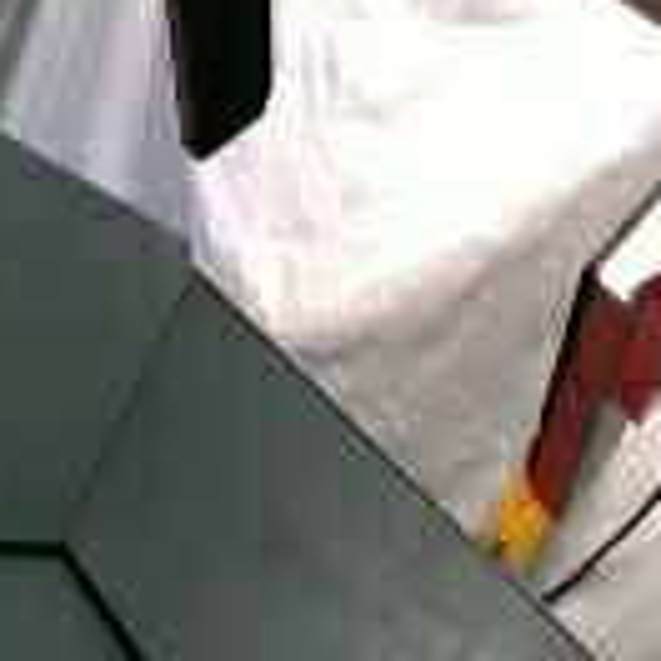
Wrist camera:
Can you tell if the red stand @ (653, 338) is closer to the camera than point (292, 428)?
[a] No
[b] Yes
[b] Yes
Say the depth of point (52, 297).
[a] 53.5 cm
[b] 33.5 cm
[a] 53.5 cm
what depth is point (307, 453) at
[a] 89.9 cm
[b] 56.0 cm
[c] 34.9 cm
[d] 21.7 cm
[b] 56.0 cm
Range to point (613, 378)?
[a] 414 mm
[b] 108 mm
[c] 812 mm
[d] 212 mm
[b] 108 mm
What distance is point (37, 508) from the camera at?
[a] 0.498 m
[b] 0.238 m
[a] 0.498 m
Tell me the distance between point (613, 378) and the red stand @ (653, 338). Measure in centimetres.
0.8 cm.
